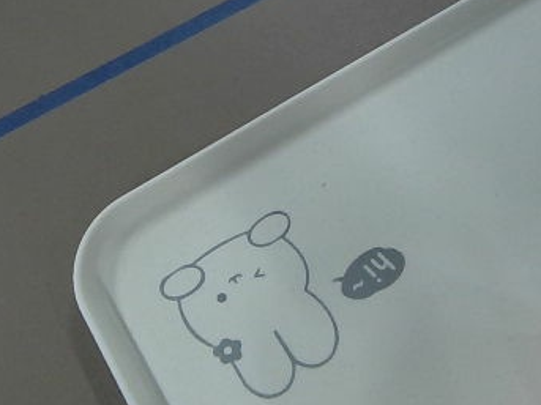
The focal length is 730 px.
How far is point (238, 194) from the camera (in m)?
0.31
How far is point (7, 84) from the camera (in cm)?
35.3
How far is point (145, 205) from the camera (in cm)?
30.7
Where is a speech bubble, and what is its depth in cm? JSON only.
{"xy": [377, 267], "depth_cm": 28.9}
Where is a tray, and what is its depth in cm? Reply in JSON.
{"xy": [349, 287], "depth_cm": 28.6}
